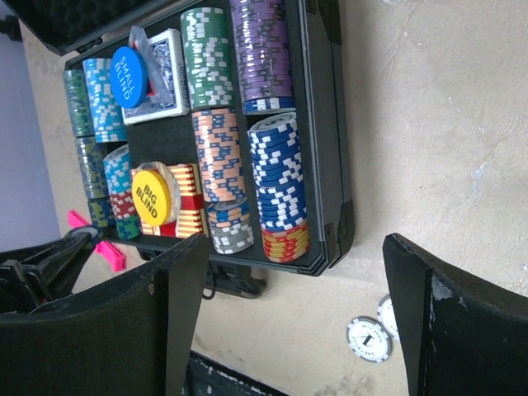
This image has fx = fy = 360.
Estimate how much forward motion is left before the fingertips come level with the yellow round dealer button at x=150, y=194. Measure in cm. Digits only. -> 11.6
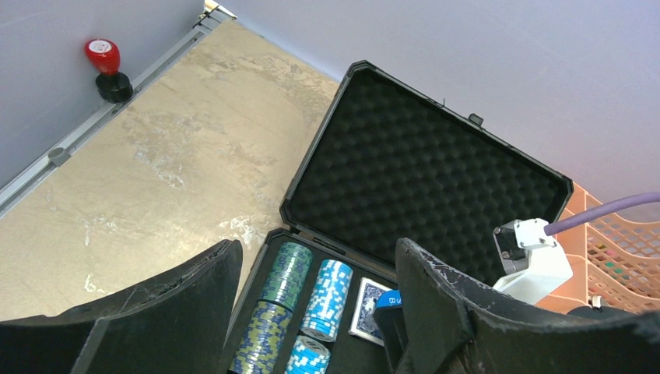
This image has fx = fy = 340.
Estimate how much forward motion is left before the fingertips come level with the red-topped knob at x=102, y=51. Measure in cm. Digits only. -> 31.8
